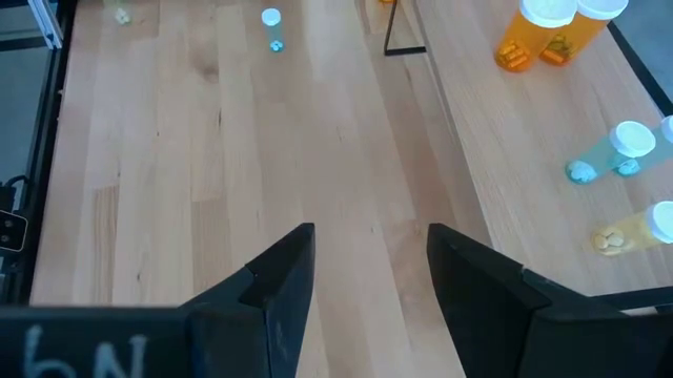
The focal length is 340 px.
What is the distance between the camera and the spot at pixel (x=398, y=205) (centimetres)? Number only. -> 43.7
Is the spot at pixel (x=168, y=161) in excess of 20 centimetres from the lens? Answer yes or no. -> yes
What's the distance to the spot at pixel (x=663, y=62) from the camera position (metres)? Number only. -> 1.595
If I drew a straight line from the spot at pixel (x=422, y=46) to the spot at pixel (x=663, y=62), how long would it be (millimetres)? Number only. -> 1797
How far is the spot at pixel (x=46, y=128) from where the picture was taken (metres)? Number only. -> 0.474
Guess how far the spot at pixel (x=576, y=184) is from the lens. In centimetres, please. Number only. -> 29.1
